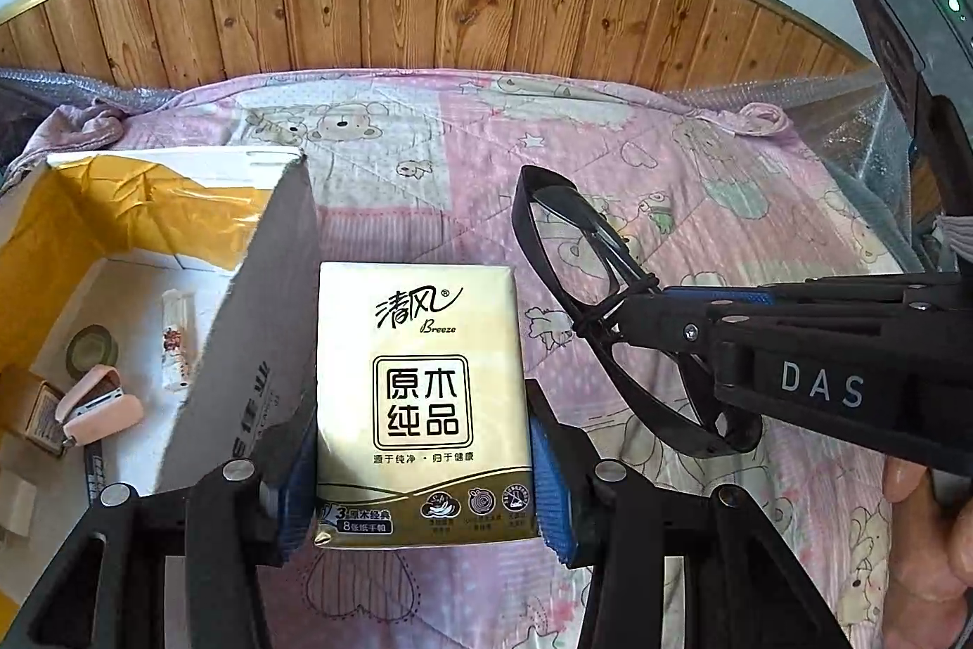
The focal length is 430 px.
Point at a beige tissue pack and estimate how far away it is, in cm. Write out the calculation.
Position in the image: (418, 358)
Opposite edges: (318, 404), (525, 407)
Size in the image = sqrt((525 - 318)^2 + (407 - 404)^2) = 207 px
Physical size ≈ 4.7 cm
Depth = focal length * physical size / size in the image = 430 * 4.7 / 207 = 9.8 cm
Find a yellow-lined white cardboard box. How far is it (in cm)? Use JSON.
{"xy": [94, 235], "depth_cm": 28.3}
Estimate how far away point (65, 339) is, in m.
0.256
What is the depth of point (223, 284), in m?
0.302
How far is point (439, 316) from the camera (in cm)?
10.4
